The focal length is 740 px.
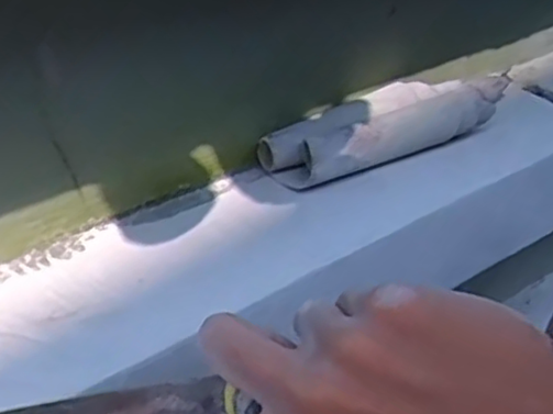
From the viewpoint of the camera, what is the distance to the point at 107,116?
342 mm

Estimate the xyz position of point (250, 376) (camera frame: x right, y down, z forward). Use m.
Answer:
(-0.009, 0.058, 0.255)

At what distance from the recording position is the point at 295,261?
354mm

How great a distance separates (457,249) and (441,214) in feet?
0.130

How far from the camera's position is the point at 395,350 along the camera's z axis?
24.2cm

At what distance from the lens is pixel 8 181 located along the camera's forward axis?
32.5 cm

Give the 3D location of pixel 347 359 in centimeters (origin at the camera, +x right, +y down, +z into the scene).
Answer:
(2.3, 5.0, 24.1)

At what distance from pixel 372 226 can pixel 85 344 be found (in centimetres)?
15.1

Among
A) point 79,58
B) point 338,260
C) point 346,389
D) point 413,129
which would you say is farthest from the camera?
point 413,129

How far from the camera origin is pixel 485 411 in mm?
233

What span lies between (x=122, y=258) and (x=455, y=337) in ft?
0.565

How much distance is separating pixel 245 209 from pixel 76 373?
12.6 centimetres

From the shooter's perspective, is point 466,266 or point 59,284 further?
point 466,266

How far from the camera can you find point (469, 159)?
1.399 feet

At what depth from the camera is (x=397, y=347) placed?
24.3 centimetres

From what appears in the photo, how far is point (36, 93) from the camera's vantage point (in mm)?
312

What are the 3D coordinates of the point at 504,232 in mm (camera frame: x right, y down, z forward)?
(138, 15, 444)

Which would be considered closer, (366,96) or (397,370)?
(397,370)

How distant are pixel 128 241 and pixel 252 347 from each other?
0.421ft

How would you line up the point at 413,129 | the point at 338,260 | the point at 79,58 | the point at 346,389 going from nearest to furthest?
1. the point at 346,389
2. the point at 79,58
3. the point at 338,260
4. the point at 413,129

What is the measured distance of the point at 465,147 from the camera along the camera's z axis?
0.432m

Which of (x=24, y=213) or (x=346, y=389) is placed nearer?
(x=346, y=389)
